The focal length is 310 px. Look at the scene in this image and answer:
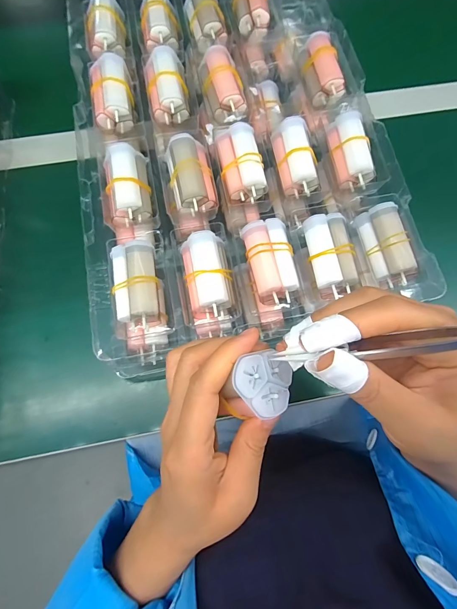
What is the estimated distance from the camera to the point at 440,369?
0.488 ft

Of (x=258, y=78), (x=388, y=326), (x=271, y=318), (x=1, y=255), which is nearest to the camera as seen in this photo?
(x=388, y=326)

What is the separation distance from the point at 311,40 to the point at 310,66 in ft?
0.085

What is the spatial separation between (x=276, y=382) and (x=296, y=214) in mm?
195

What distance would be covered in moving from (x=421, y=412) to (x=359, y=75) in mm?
319

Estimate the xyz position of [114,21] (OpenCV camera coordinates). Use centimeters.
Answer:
(-11.5, -28.6, 31.6)

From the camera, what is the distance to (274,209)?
315mm

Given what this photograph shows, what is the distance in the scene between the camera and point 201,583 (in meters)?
0.191

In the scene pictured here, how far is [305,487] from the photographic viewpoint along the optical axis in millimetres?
240

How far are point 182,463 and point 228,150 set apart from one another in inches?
9.78

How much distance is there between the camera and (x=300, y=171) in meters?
0.273

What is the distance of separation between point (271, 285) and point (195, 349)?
0.283ft

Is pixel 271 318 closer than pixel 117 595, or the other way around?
pixel 117 595

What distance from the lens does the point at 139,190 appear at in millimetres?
265

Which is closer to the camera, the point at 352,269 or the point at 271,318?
the point at 352,269

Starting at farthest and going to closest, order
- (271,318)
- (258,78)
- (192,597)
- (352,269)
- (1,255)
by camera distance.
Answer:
1. (258,78)
2. (1,255)
3. (271,318)
4. (352,269)
5. (192,597)

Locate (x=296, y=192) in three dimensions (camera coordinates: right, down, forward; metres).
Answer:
(0.062, -0.102, 0.284)

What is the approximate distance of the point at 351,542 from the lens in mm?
190

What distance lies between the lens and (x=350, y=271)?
24.5 centimetres

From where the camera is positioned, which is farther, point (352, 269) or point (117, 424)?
point (117, 424)

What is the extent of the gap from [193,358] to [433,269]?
212 mm

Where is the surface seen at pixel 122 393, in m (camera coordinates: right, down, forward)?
(-0.094, 0.080, 0.279)

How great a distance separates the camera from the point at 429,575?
0.505 feet
